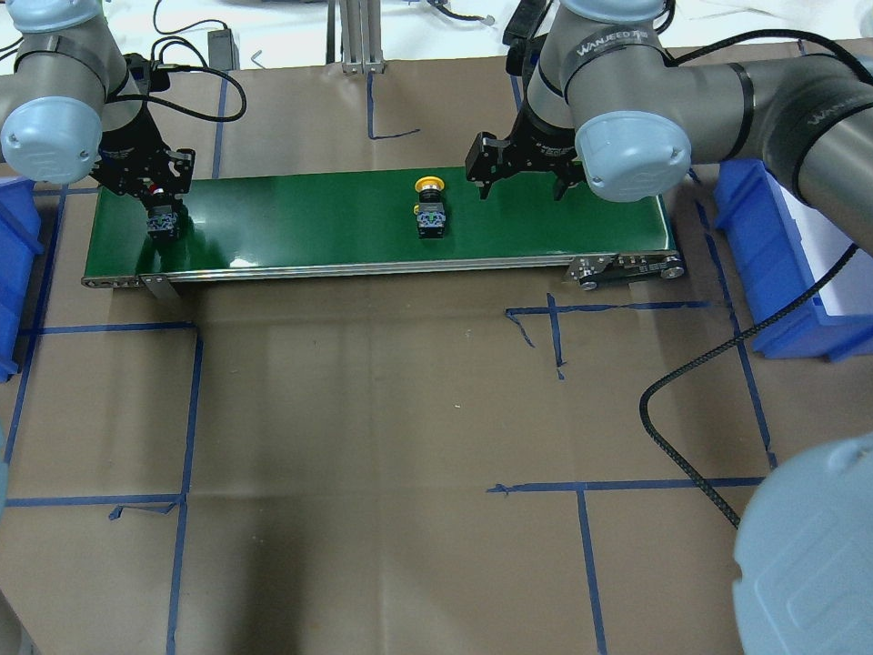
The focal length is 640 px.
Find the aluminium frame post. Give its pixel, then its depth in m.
(361, 27), 0.986 m
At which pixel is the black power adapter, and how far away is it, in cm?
(224, 54), 120.8 cm
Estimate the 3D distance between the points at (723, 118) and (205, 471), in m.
0.667
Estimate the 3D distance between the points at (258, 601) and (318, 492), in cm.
14.1
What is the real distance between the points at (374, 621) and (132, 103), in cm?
62.9
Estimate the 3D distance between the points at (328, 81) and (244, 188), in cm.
29.7
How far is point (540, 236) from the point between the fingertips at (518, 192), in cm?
8.3
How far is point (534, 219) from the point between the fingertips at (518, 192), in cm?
8.4
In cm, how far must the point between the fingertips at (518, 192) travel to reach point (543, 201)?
9.3
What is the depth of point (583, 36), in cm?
50.4
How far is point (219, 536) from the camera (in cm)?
77.4
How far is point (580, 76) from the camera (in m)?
0.503
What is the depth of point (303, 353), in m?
0.868
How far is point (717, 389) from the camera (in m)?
0.820
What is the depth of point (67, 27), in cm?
57.4
